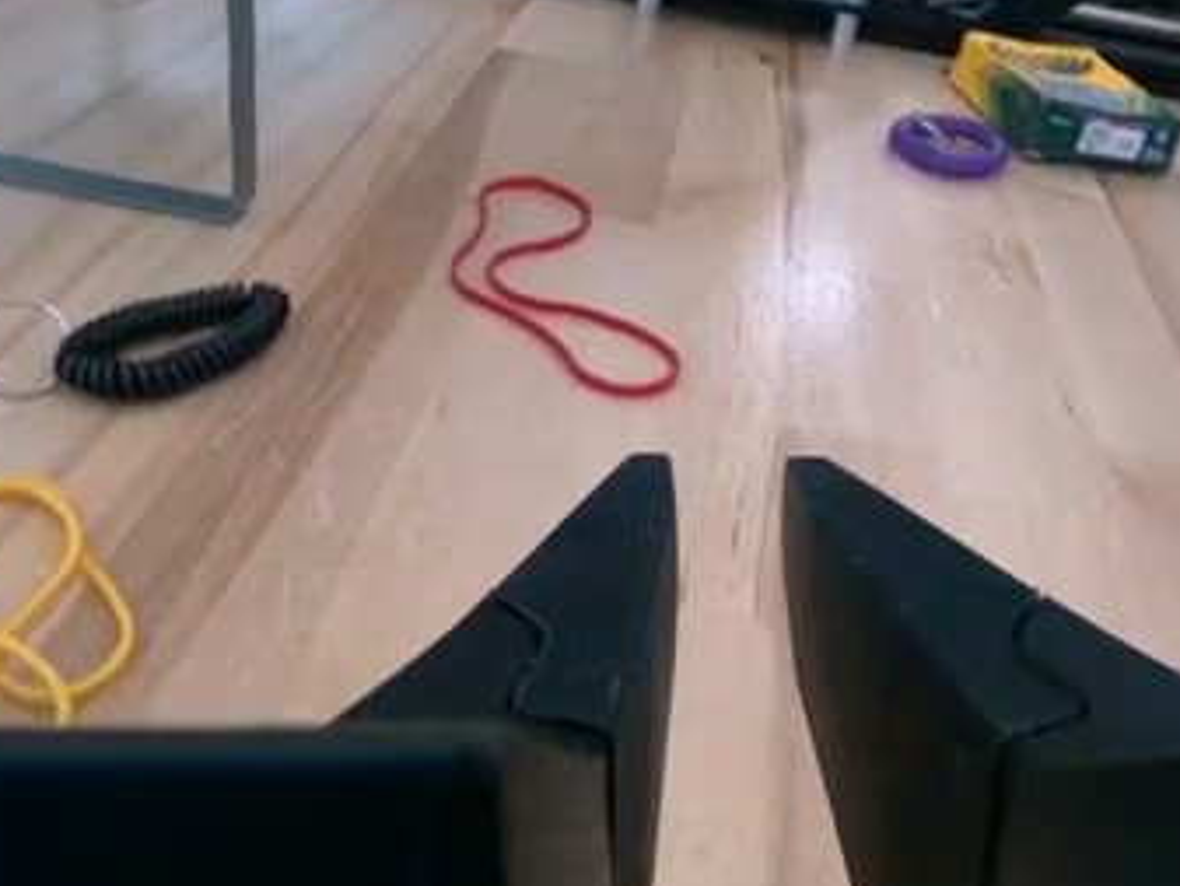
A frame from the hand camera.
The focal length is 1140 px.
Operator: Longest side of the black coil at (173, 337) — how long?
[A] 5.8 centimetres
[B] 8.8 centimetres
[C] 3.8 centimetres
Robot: [A] 5.8 centimetres
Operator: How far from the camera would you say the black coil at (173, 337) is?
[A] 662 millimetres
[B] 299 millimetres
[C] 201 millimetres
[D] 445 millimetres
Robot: [B] 299 millimetres
